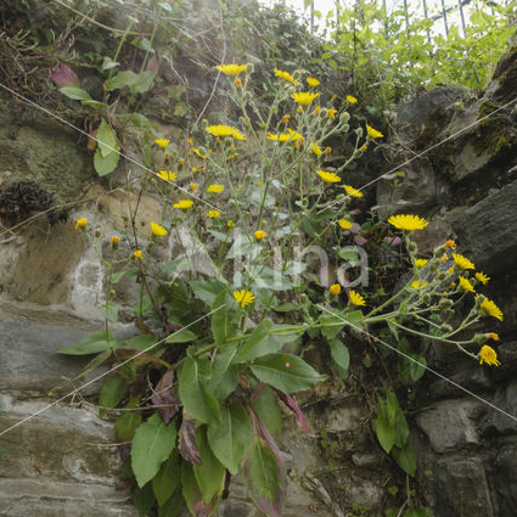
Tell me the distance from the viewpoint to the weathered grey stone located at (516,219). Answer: Along the camera's viewing axis, the weathered grey stone located at (516,219) is 118.4cm out.
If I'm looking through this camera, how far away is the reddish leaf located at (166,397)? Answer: From the viewpoint of this photo, the reddish leaf located at (166,397) is 107.2cm away.
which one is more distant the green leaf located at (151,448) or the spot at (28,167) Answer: Measured from the camera, the farther of the green leaf located at (151,448) and the spot at (28,167) is the spot at (28,167).
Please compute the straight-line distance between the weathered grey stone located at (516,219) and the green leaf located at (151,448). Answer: Straight-line distance, the weathered grey stone located at (516,219) to the green leaf located at (151,448): 86.5cm.
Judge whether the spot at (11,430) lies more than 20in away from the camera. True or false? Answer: true
